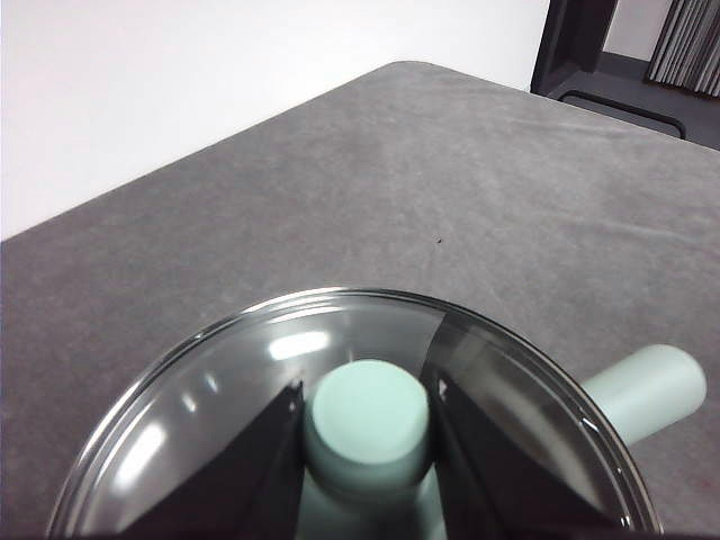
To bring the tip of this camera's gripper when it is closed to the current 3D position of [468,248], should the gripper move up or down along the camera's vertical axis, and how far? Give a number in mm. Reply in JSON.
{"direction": "up", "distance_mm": 50}

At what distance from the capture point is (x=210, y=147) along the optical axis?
568 mm

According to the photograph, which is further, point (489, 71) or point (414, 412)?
point (489, 71)

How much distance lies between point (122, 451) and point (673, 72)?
3.299 meters

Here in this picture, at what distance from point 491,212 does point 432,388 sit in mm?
408

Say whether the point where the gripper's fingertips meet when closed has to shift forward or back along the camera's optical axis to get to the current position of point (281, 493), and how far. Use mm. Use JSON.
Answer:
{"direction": "back", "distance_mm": 26}

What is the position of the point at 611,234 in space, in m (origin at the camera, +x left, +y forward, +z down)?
(-0.227, 0.480, -0.034)

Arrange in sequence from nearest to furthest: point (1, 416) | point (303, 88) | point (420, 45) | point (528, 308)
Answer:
point (1, 416), point (528, 308), point (303, 88), point (420, 45)

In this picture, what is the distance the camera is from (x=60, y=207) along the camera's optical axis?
0.464 m

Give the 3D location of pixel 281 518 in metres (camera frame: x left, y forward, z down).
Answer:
(0.017, 0.099, 0.048)

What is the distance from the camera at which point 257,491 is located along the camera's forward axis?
82mm

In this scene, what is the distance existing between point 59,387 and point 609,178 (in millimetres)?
542

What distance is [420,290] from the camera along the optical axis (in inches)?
16.24

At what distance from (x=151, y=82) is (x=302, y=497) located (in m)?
0.475

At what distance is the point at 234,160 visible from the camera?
1.808 feet

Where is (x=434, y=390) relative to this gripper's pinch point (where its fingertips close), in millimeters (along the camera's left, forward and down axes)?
(-13, -12, -3)

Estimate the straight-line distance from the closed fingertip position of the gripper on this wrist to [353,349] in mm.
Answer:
61

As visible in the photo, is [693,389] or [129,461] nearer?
[129,461]

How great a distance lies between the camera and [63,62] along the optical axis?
1.352 ft

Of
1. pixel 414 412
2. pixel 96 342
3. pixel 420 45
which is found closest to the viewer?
pixel 414 412

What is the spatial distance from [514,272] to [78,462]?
1.184 feet

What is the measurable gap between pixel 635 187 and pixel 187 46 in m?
0.478

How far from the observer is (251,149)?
0.570 m

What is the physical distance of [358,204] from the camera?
50.0 centimetres

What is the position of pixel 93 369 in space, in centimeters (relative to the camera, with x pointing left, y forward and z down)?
(18.2, 34.1, 6.6)

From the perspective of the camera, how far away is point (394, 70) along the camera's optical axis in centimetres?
76.3

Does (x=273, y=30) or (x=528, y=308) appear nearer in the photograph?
(x=528, y=308)
